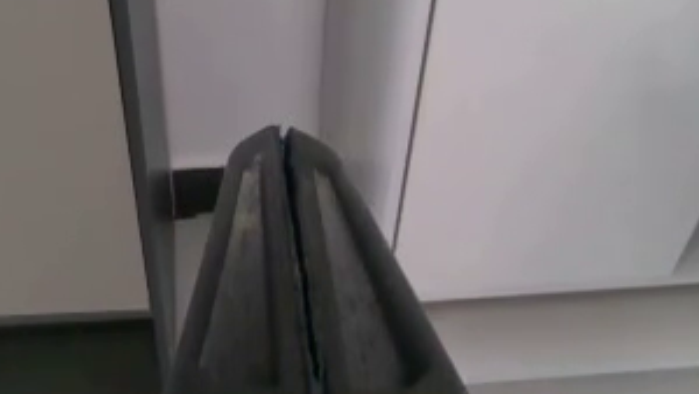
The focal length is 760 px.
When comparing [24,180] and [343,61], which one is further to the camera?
[343,61]

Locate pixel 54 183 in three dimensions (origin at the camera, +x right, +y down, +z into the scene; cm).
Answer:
(-15.5, -0.7, 38.3)

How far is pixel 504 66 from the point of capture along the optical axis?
39.1 cm

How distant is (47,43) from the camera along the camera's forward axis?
1.090ft

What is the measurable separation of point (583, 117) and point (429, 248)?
114 millimetres

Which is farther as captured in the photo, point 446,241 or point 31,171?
point 446,241

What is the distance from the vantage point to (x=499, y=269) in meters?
0.493

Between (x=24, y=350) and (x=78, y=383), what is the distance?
0.149ft

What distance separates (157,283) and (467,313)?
0.830 ft

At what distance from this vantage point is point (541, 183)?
1.472 ft

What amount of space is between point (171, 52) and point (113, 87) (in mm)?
231

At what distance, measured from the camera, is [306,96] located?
0.621 meters

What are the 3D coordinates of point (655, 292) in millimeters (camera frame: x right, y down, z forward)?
(226, 72, 621)

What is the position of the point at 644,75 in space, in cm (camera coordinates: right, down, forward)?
(14.4, -6.1, 41.0)

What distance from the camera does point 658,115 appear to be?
43.0cm

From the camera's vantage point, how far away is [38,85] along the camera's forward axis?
34.5 centimetres

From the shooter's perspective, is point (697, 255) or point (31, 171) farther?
point (697, 255)

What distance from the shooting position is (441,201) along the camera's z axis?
447 millimetres

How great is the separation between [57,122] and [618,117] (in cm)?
28.9

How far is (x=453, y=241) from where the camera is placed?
47.1 cm

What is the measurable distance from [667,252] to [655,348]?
0.117m
